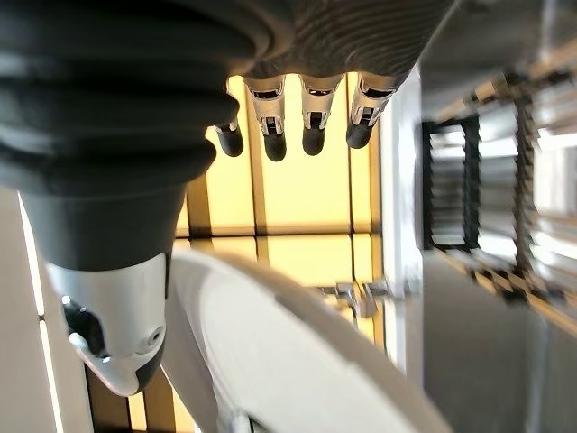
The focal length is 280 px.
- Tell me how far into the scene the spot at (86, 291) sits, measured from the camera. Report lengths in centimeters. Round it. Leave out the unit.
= 7
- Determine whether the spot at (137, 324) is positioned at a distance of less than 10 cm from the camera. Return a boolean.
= true
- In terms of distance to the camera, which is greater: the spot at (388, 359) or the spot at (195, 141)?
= spot at (388, 359)
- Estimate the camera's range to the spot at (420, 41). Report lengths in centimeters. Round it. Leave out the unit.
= 7
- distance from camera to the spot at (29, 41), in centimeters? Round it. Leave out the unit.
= 4
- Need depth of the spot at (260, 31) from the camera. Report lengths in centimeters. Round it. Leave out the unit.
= 6
